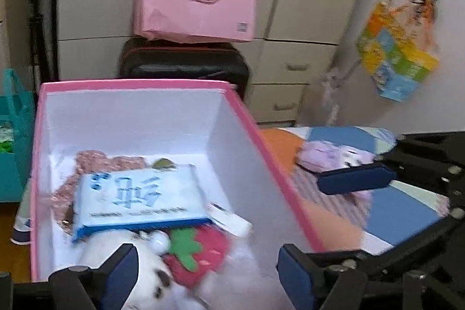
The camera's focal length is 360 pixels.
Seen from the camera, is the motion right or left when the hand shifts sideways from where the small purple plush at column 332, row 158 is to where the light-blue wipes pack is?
left
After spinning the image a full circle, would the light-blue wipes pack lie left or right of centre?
left
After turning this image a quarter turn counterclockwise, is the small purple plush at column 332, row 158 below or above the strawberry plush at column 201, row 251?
above
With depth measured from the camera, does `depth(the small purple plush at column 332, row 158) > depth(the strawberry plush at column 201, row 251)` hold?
yes
